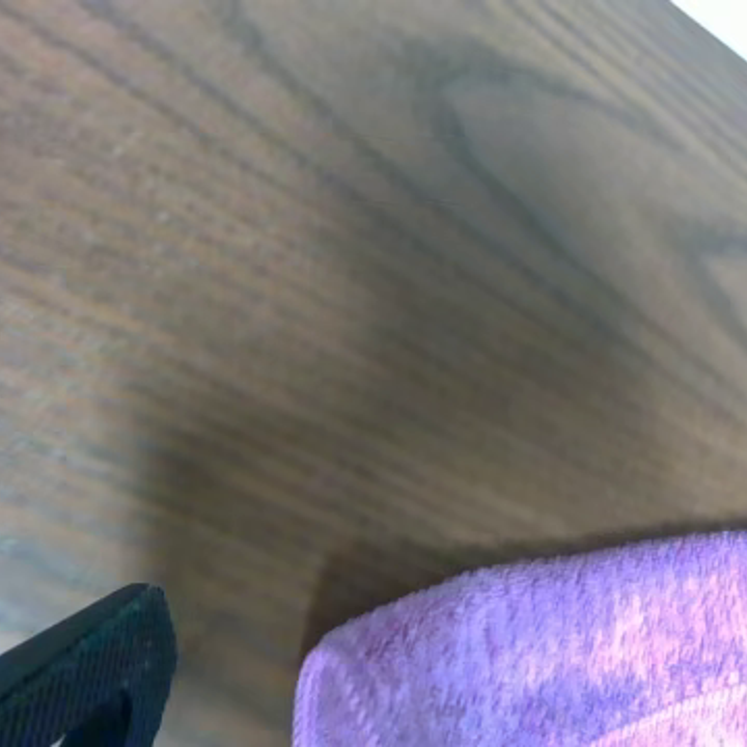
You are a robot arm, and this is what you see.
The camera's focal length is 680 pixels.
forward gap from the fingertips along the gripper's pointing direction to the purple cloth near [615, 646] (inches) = 2.9
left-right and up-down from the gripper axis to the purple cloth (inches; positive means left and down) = [-1.7, 3.5]
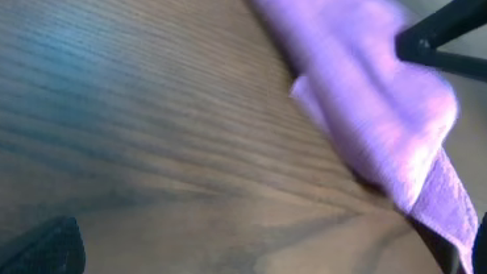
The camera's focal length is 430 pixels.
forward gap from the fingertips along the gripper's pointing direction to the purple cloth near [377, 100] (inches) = 6.4
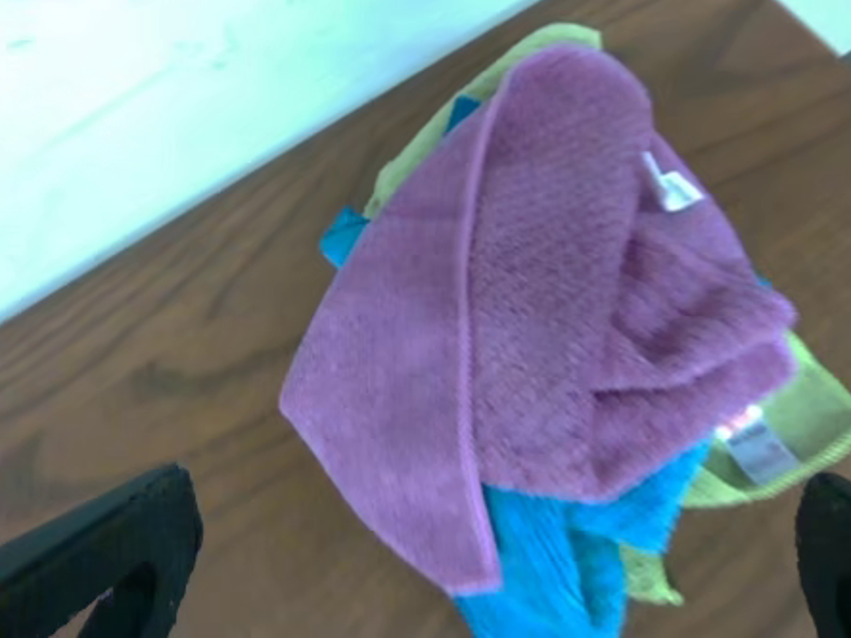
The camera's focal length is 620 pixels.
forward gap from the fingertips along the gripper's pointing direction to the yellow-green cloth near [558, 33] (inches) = 10.9
